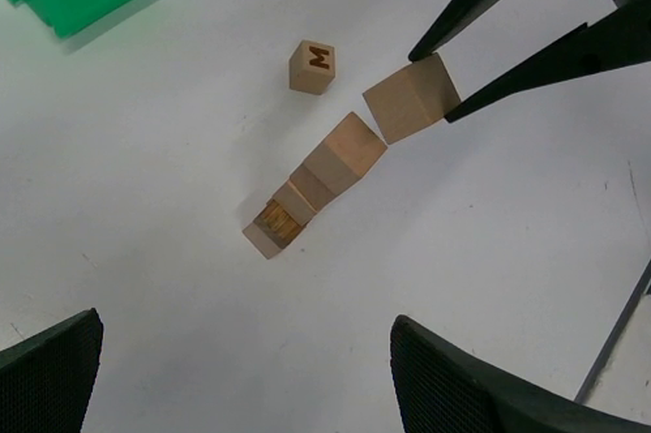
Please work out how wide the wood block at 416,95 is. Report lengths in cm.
It measures about 4 cm.

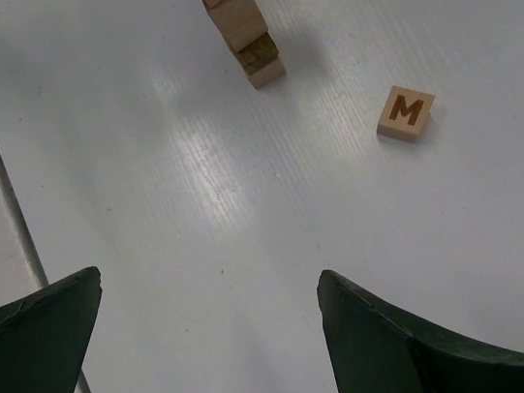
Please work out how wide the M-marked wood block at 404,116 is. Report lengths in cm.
It measures about 3 cm.

